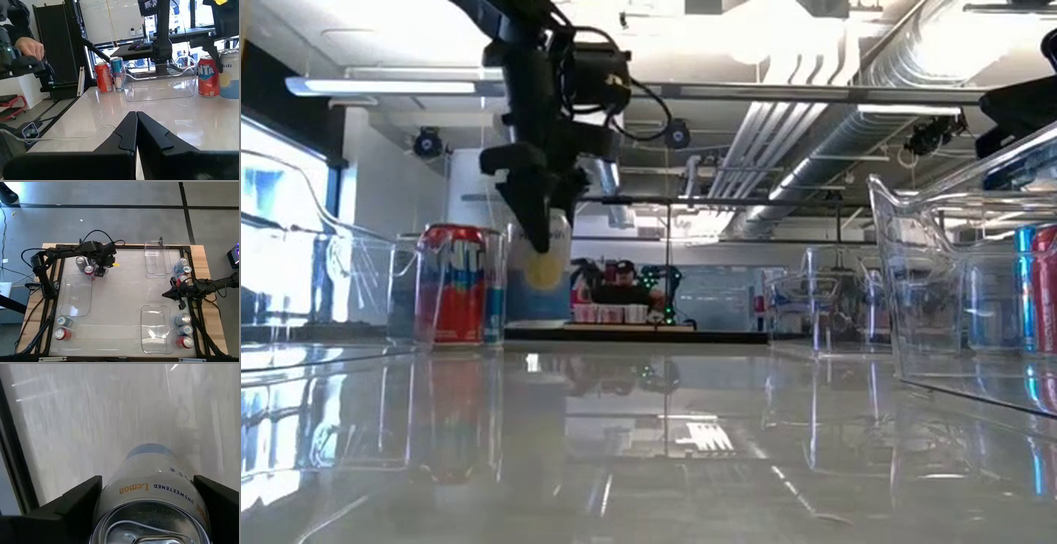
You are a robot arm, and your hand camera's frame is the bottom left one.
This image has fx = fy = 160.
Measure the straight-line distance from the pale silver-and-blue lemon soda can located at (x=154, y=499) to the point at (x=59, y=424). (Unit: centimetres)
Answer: 20.5 cm
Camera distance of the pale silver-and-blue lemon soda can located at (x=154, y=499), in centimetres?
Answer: 7.0 cm
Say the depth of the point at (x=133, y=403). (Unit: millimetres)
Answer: 204 mm
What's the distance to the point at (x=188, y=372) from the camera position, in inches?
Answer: 7.1 in
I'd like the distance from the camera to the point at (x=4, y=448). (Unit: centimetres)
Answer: 25.5 cm
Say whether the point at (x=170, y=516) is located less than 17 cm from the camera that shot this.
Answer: yes
